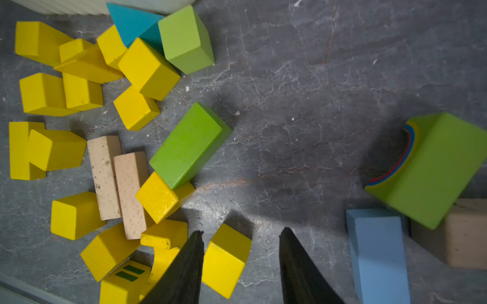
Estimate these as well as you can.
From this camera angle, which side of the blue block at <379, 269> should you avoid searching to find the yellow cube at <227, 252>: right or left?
Right
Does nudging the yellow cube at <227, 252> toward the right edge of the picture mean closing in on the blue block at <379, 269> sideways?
Yes
